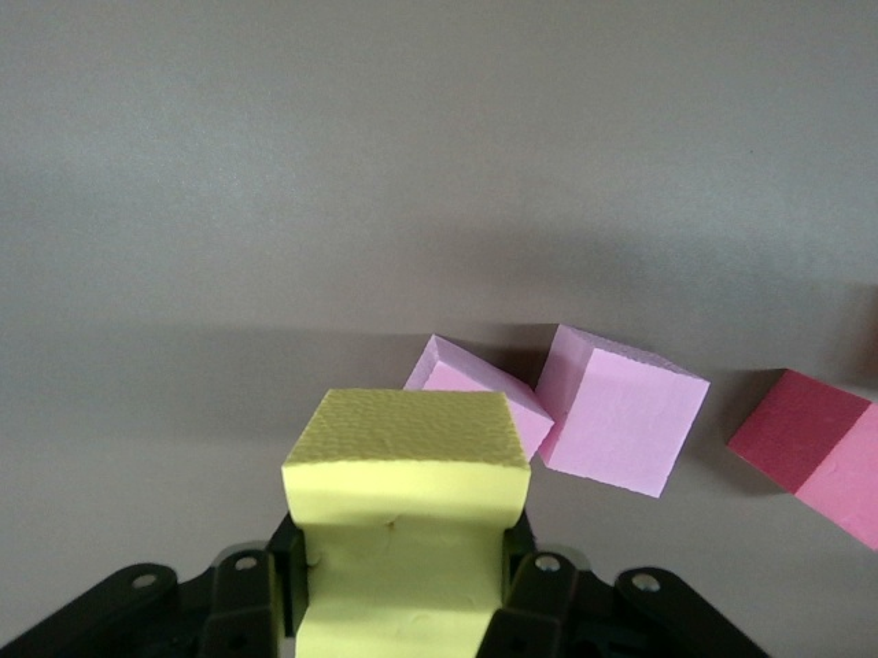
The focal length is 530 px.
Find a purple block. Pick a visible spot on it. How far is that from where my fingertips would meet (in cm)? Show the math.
Where the fingertips would meet: at (409, 535), depth ≈ 16.4 cm
Purple block: at (623, 405), depth ≈ 25.0 cm
Forward = object depth − fingertip depth = 25.0 − 16.4 = 8.6 cm
Right of the fingertips ≈ 9.5 cm
Down from the fingertips ≈ -2.9 cm
Total distance = √(forward² + right² + down²) = √(8.6² + 9.5² + (-2.9)²) = 13.1 cm
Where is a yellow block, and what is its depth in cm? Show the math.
Location: (406, 480)
Opposite edges: (298, 523), (512, 523)
Span in the image = 512 − 298 = 214 px
Real span ≈ 5.4 cm
Distance = focal length × real span / span in the image = 530 × 5.4 / 214 = 13.4 cm
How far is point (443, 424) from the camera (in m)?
0.150
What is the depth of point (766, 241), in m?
0.297
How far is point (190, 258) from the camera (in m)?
0.283
